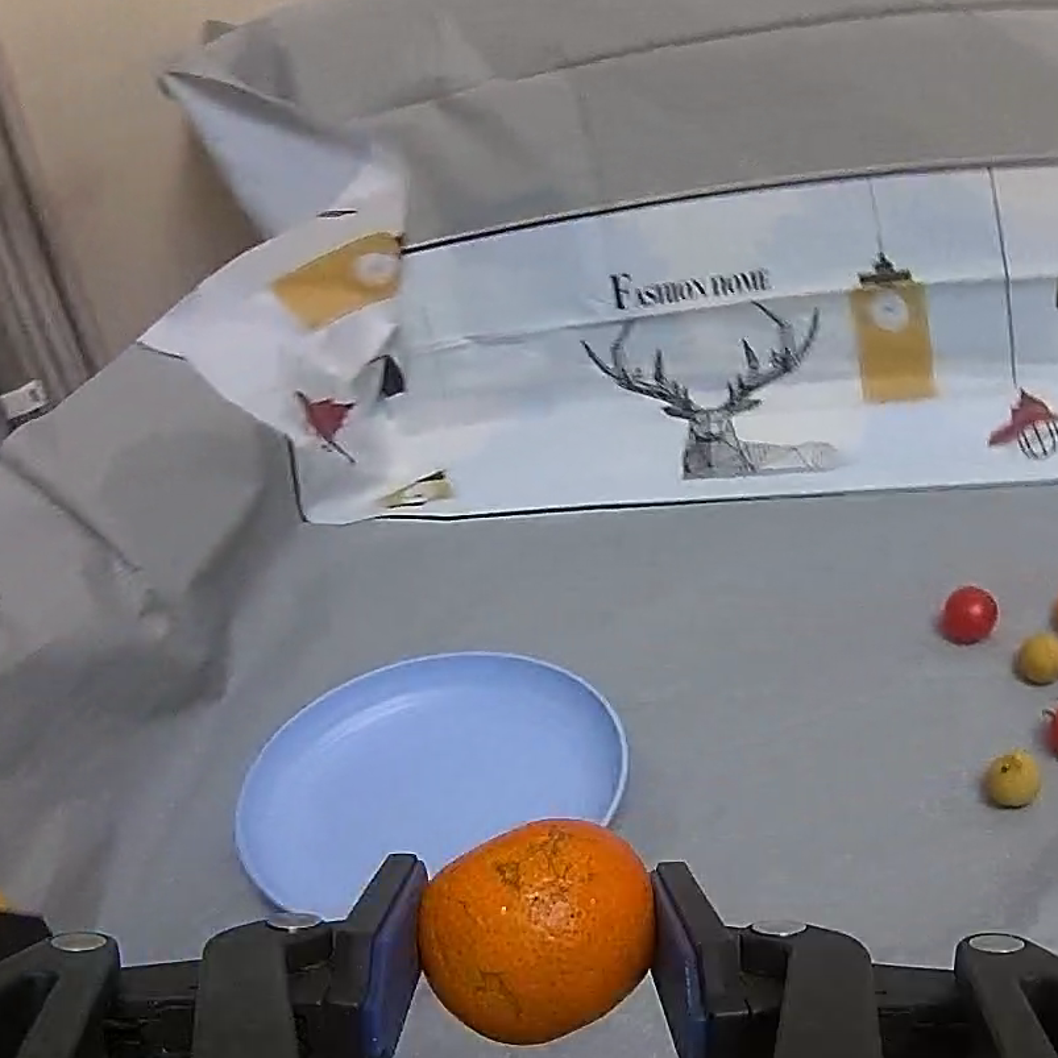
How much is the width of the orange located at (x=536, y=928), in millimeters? 31 mm.
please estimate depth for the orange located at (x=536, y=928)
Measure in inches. 4.6 in.
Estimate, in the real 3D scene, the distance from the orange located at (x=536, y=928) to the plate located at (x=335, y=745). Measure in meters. 0.432 m.
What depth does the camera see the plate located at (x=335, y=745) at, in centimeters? 53.4 cm.
